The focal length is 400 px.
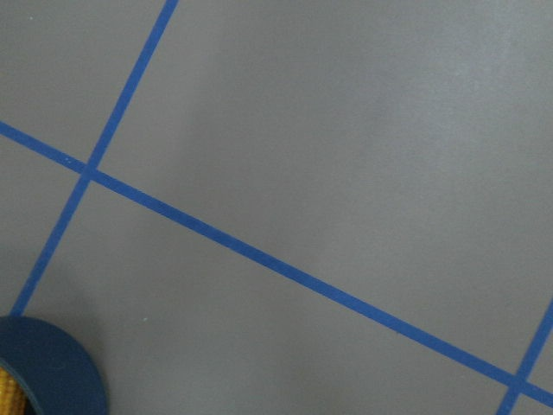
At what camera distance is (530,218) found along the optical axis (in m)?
0.319

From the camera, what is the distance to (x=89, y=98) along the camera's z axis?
0.345 metres

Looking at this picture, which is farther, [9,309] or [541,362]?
[9,309]

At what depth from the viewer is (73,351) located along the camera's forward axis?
31.8 centimetres

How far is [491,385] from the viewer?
314mm

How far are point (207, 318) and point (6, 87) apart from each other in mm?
269

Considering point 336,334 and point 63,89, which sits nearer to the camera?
point 336,334

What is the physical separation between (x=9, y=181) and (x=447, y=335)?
39.0 cm

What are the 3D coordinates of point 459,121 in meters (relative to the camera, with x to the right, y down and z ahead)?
(0.150, -0.069, 0.326)

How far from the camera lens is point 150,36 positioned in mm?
345

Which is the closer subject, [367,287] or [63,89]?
[367,287]

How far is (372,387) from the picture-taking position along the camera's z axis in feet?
1.048

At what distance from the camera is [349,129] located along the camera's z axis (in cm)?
33.1

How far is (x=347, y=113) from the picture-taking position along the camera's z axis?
1.089 ft

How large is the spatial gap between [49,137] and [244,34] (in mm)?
191

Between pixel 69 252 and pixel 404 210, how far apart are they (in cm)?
28.4

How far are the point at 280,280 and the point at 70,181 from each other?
19.9cm

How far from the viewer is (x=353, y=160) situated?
1.082ft

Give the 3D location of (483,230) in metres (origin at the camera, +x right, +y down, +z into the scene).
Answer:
(0.166, 0.020, 0.321)

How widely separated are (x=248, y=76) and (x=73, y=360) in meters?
0.268

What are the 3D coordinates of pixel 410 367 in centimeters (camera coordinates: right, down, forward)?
(10.7, 12.9, 31.9)
